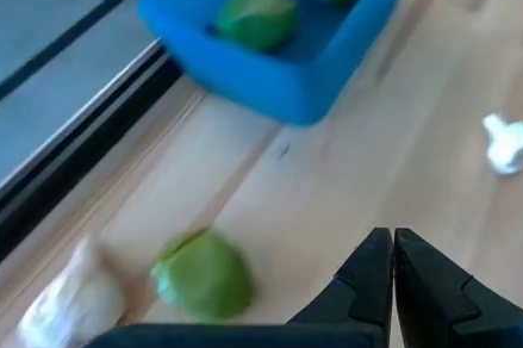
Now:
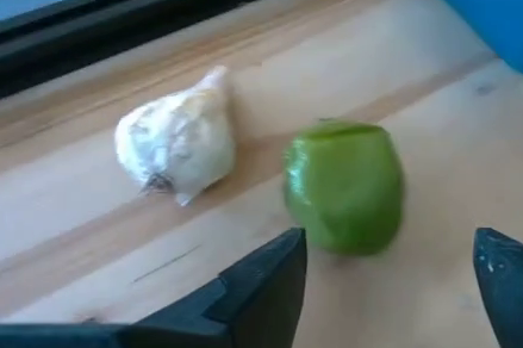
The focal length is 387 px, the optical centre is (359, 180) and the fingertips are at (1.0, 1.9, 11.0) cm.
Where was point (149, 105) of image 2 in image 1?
[41, 295]
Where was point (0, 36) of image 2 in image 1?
out of view
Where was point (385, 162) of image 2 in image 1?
[220, 250]
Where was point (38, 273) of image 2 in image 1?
out of view
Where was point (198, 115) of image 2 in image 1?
[79, 285]
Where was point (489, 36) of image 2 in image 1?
[269, 112]
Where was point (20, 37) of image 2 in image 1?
out of view
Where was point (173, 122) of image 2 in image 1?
[63, 301]
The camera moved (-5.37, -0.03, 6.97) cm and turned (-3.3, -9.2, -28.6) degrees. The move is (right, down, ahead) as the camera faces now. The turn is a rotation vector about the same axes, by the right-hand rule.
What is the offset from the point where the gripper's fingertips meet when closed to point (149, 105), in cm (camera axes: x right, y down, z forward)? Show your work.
Match in image 1: (41, 295)
Lens distortion: small, but there's too little parallax to triangulate reliably
Depth by eye ≈ 13.8 cm
Right of the camera = (x − centre x) × depth ÷ focal length = (149 − 359) × 13.8 ÷ 387 = -7.5 cm
Down from the camera = (y − centre y) × depth ÷ focal length = (105 − 180) × 13.8 ÷ 387 = -2.7 cm
Offset = (right, down, depth) − fingertips = (-7.5, -2.7, 13.8) − (1.0, 1.9, 11.0) = (-8.5, -4.6, 2.8) cm
If I closed now, would that point be between the fingertips? no
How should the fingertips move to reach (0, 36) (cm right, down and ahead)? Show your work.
Match in image 1: out of view, so can't triangulate
Depth by eye ≈ 16.7 cm
Right of the camera ≈ -15.7 cm
Down from the camera ≈ -6.3 cm
Offset = (right, down, depth) − fingertips = (-15.7, -6.3, 16.7) − (1.0, 1.9, 11.0) = (-16.7, -8.2, 5.7) cm
If I closed now, would that point be between the fingertips? no
